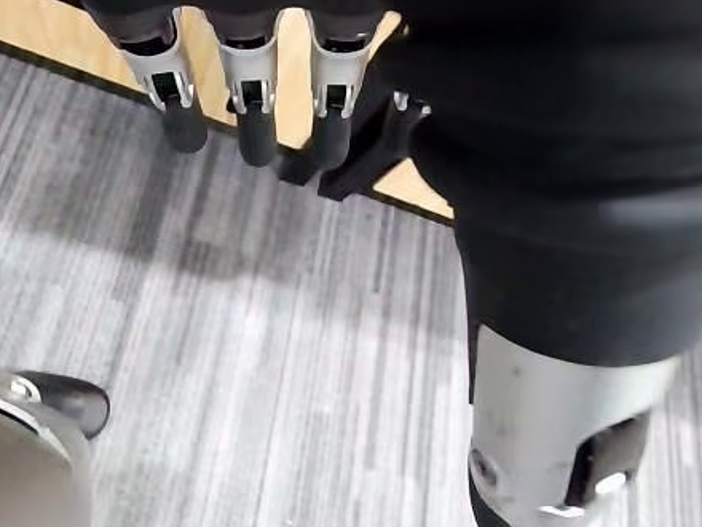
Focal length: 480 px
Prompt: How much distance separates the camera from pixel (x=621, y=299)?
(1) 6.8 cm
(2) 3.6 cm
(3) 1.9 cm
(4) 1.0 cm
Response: 1

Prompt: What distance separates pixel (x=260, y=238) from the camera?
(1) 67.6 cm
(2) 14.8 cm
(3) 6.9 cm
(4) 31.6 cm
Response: 1

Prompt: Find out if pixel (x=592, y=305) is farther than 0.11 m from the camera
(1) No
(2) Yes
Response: 1

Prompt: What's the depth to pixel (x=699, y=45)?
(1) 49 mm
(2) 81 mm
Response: 1

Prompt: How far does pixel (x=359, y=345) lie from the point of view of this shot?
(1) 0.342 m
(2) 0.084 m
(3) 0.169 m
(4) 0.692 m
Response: 4

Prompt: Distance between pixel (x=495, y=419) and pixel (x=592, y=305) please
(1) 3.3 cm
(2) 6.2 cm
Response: 1

